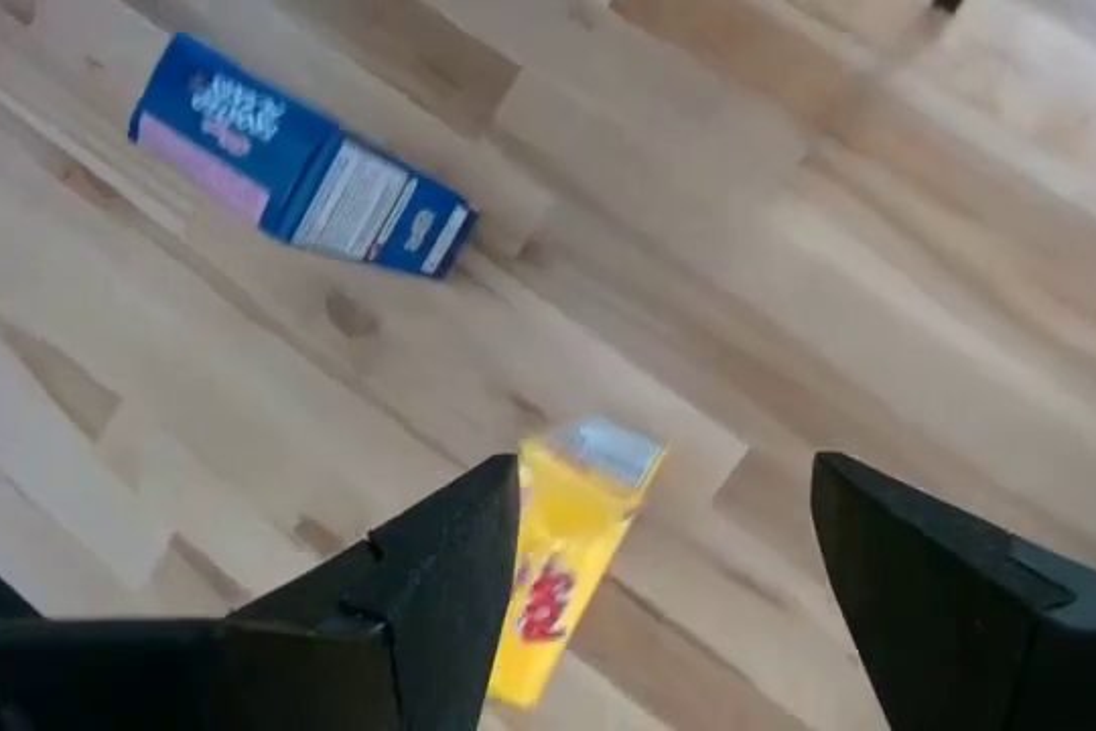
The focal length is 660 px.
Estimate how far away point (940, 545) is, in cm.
7.1
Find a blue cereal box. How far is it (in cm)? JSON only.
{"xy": [289, 171], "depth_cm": 20.8}
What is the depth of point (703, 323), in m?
0.306
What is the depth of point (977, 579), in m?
0.064
